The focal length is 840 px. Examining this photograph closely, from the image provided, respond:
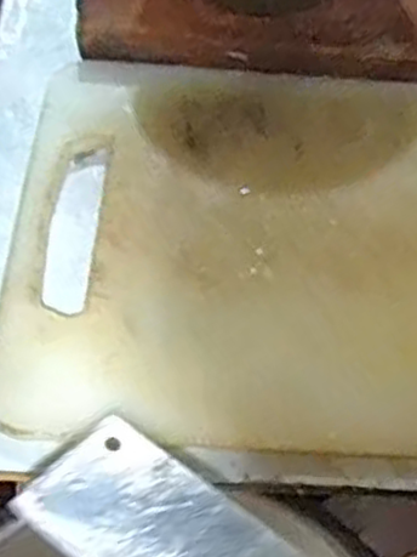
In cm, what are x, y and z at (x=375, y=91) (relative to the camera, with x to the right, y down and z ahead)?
(12.3, -13.7, 62.6)

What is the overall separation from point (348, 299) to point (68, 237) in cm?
19.1

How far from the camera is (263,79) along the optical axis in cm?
63.2

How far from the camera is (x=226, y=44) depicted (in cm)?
63.2

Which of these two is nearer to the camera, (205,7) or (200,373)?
(200,373)

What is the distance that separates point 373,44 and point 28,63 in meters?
0.260

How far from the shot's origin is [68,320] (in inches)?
20.65

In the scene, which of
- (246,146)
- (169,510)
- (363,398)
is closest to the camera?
(169,510)

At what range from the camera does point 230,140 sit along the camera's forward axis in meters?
0.605

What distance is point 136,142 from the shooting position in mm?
606

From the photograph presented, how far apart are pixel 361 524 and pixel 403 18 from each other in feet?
1.522

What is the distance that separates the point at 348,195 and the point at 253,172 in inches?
2.65

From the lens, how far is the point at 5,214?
59.4 centimetres

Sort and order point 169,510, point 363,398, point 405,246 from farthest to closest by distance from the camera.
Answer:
1. point 405,246
2. point 363,398
3. point 169,510

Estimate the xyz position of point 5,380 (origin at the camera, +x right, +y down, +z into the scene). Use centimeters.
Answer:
(-11.9, 6.1, 50.6)

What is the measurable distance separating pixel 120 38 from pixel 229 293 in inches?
8.74

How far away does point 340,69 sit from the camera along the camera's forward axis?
632 mm

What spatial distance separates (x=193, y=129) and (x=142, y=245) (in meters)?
0.103

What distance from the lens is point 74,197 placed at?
0.600 metres

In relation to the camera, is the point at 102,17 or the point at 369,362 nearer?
the point at 369,362

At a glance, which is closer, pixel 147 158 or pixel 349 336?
pixel 349 336

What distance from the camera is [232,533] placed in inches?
16.48

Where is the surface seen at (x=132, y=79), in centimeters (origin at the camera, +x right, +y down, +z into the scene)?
(-5.4, -14.3, 63.8)
